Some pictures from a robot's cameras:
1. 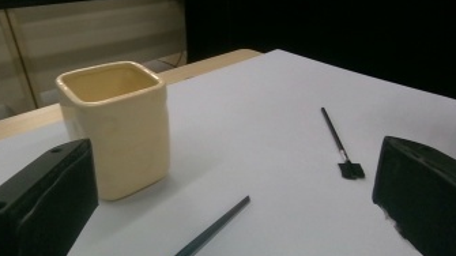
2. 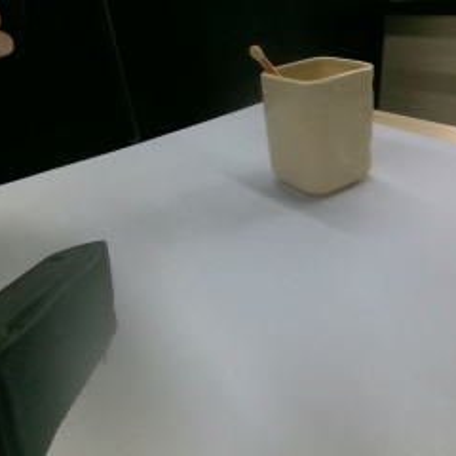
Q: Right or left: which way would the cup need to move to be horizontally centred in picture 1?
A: right
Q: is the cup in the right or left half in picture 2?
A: right
